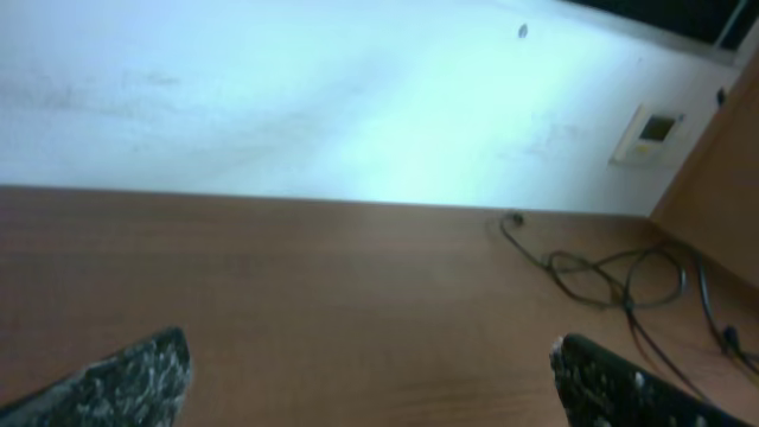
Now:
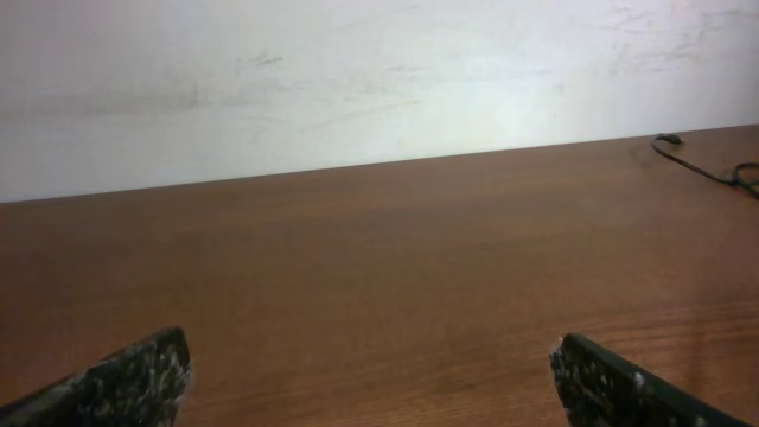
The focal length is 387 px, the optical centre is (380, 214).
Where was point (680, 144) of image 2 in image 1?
[521, 223]
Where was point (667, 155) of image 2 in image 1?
[506, 234]
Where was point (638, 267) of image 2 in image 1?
[460, 340]
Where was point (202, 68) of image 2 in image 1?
[82, 71]
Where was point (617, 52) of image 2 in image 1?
[487, 140]
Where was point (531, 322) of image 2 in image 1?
[364, 387]
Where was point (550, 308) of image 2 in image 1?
[382, 375]
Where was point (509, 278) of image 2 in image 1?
[356, 341]
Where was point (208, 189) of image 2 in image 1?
[68, 197]
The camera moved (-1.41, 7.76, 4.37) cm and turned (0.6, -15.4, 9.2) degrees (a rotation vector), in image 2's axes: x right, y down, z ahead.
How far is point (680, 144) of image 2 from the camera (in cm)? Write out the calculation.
Same point in image 1: (521, 223)
Lens distortion: small
With the camera's turn undone = (521, 223) rotated by (-0.6, 15.4, -9.2) degrees = (655, 193)
Disparity in y = 193 - 144 = 49 px
Pixels from centre = 193 - 214 = -21 px
Depth = (focal length * move down - pixels from centre * move ahead) / disparity = (387 * 7.76 - (-21) * 4.37) / 49 = (3003.12 - (-91.77)) / 49 = 3094.89 / 49 = 63.2 cm
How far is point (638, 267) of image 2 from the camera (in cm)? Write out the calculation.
Same point in image 1: (460, 340)
Lens distortion: small
With the camera's turn undone = (460, 340) rotated by (-0.6, 15.4, -9.2) degrees = (601, 333)
Disparity in y = 333 - 267 = 66 px
Pixels from centre = 333 - 214 = 119 px
Depth = (focal length * move down - pixels from centre * move ahead) / disparity = (387 * 7.76 - 119 * 4.37) / 66 = (3003.12 - 520.03) / 66 = 2483.09 / 66 = 37.6 cm
